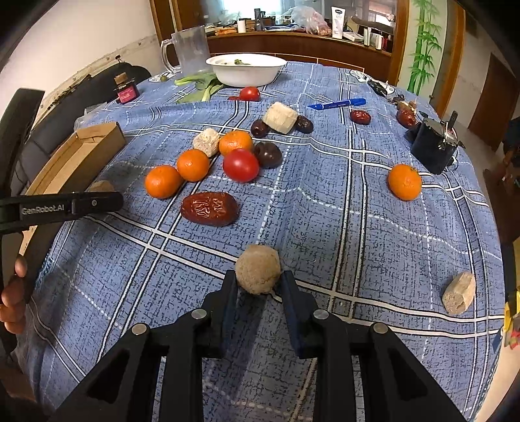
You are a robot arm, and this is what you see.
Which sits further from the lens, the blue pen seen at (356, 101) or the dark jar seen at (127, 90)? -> dark jar
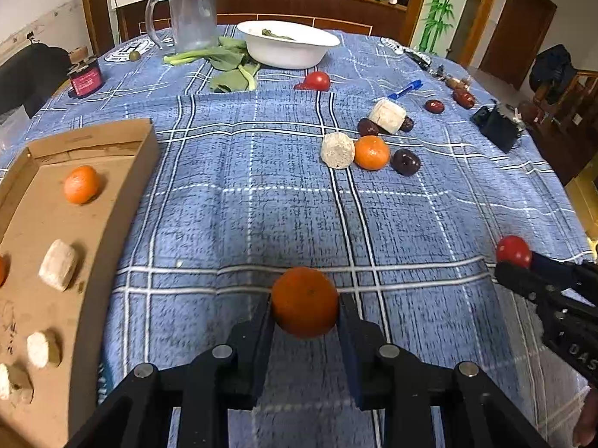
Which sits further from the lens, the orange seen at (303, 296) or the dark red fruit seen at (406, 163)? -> dark red fruit
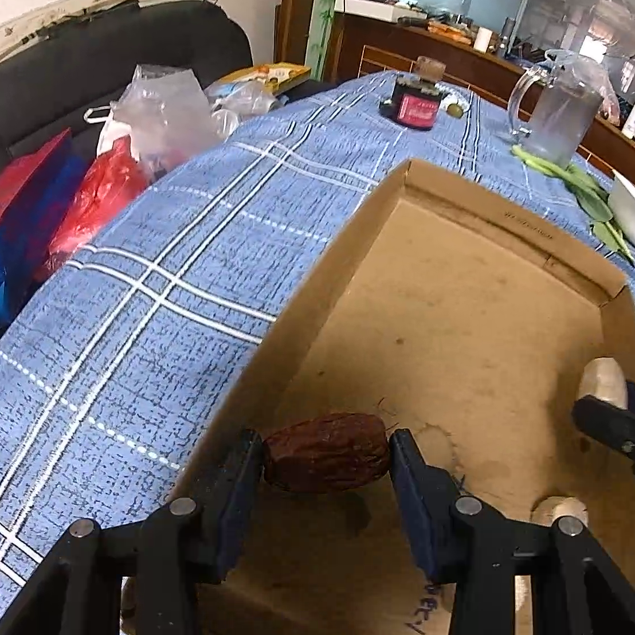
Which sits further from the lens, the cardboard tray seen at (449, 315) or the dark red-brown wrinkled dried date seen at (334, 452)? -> cardboard tray
